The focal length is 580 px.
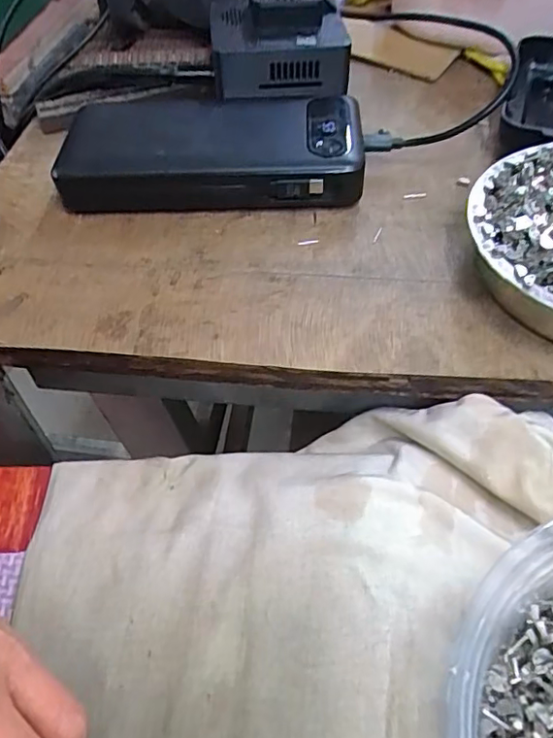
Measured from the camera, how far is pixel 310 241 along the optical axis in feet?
0.924

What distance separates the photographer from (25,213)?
12.03 inches

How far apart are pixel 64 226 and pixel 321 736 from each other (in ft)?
0.822

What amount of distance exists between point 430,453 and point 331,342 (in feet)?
0.207

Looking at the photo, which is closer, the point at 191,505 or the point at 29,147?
the point at 191,505

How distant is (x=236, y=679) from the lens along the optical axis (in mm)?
188

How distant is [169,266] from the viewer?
0.901 ft

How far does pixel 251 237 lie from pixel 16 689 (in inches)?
8.15

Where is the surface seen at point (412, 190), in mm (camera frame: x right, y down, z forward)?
(71, -92, 301)

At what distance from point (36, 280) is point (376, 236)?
0.533ft

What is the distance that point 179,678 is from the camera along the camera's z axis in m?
0.189

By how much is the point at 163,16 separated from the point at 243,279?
0.240 m

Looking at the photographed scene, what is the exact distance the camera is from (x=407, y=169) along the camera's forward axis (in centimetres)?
31.1

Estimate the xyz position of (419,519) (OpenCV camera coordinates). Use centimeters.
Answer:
(5.5, 5.8, 22.3)

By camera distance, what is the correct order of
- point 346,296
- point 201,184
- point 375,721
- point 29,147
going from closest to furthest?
point 375,721 < point 346,296 < point 201,184 < point 29,147

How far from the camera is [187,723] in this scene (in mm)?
181

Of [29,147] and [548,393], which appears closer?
[548,393]

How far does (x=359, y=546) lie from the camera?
0.214 metres

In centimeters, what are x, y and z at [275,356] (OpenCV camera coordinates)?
(-0.1, -0.5, 23.8)

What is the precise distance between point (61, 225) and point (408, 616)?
241 millimetres

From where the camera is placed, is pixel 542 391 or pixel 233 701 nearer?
pixel 233 701

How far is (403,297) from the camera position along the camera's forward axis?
0.255 m

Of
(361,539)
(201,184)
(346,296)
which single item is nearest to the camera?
(361,539)
